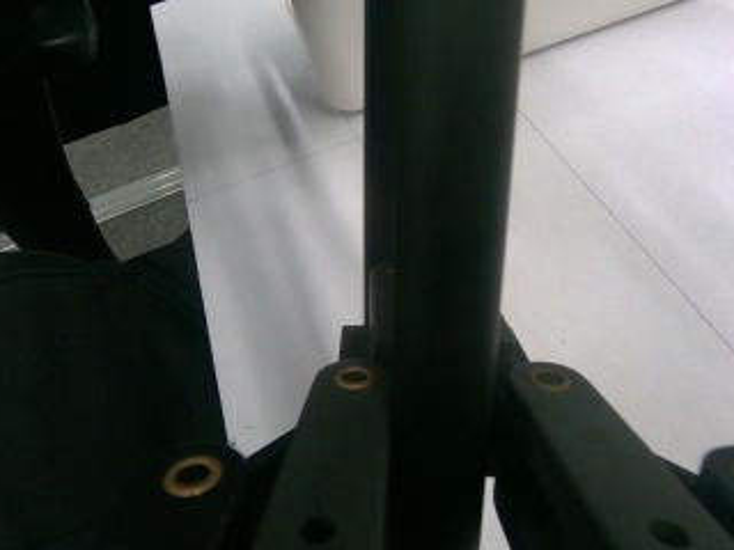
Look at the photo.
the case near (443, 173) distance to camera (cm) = 5.6
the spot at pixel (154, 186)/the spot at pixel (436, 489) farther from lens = spot at pixel (154, 186)
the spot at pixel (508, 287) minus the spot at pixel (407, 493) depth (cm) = 15.6
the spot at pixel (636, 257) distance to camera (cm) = 22.3
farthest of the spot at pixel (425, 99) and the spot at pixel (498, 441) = spot at pixel (498, 441)
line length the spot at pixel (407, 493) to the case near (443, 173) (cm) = 4.5
